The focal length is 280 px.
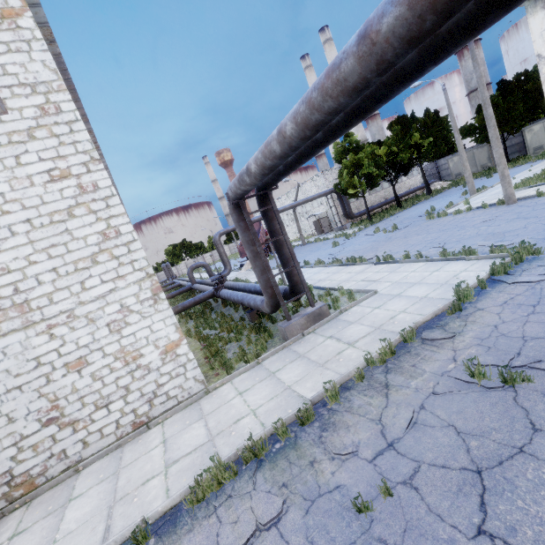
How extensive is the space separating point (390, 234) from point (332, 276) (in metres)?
8.15

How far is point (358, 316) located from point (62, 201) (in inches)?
349

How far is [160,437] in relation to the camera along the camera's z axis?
269 inches

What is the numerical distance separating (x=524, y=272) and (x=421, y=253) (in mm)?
5390

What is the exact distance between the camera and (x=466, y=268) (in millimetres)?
9333

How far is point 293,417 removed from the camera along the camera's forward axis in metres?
5.55

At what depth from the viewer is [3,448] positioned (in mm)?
6663

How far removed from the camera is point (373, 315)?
872 cm

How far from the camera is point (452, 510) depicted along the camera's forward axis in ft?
10.3

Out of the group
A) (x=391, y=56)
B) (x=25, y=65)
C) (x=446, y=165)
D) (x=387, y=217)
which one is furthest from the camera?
(x=446, y=165)

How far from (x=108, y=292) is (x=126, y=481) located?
14.2 feet

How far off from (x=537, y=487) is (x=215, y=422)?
559 cm

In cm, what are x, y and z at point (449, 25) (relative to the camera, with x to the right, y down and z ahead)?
(201, -281, 318)

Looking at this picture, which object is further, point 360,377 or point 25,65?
point 25,65

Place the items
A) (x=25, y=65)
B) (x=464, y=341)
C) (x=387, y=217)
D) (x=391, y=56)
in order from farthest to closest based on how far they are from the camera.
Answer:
(x=387, y=217)
(x=25, y=65)
(x=464, y=341)
(x=391, y=56)

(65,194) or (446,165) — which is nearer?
(65,194)

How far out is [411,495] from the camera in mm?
3456

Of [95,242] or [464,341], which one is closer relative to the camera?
[464,341]

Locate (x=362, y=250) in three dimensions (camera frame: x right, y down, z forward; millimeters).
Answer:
(6101, -1531, 19073)

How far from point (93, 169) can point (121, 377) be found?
5.53 metres

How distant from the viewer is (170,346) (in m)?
8.10

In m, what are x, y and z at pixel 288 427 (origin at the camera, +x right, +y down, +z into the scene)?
(0.32, 2.99, 5.45)

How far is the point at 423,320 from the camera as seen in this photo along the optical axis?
23.3 ft
